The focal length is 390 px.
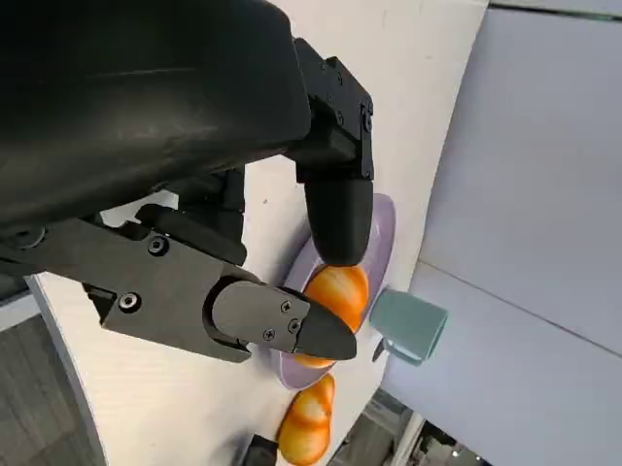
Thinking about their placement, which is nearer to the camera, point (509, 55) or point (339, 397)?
point (509, 55)

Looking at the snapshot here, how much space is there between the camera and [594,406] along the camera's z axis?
0.582 meters

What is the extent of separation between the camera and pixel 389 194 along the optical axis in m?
0.451

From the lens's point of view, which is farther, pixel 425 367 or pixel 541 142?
pixel 425 367

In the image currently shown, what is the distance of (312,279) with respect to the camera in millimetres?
340

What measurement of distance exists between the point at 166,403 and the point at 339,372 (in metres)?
0.360

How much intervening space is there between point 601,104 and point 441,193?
234mm

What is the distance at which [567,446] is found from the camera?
0.638 meters

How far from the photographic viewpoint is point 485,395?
2.331ft

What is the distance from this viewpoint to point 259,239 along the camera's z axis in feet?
0.882

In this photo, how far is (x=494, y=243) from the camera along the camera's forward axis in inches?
23.16

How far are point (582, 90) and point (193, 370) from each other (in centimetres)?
51.2

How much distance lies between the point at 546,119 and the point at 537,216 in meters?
0.133

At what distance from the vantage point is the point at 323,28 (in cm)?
24.1

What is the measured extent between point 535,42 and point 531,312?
386 millimetres

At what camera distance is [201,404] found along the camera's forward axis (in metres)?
0.280

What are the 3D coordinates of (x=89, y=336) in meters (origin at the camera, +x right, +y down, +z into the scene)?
(-0.105, 0.047, 0.176)

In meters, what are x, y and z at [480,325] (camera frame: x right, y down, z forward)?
(0.284, 0.159, 0.660)

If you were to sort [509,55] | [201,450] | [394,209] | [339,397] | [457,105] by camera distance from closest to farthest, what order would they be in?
[201,450] < [394,209] < [509,55] < [457,105] < [339,397]

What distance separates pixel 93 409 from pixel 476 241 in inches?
22.02

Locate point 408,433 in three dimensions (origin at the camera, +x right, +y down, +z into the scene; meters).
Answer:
(0.389, 0.842, 1.600)

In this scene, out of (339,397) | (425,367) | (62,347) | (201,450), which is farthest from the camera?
(425,367)

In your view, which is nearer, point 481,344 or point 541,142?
point 541,142
